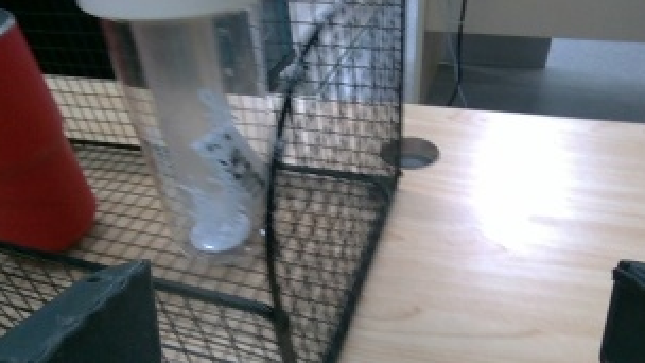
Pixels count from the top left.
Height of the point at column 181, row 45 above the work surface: 14.6 cm
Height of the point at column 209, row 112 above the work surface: 11.4 cm
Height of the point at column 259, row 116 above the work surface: 10.2 cm
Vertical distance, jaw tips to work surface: 13.3 cm
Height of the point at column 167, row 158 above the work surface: 9.1 cm
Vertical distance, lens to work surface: 21.7 cm
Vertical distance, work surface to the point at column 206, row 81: 12.9 cm
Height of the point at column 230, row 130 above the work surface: 10.2 cm
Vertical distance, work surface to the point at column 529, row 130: 0.0 cm
